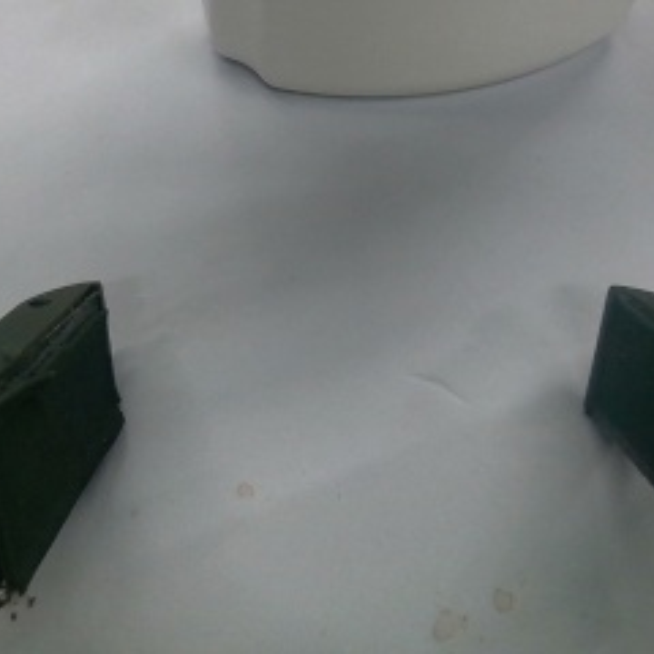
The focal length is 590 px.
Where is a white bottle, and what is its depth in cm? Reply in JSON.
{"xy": [322, 47], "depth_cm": 12.9}
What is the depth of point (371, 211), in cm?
12.1
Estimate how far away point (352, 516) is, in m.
0.096
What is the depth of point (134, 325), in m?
0.109
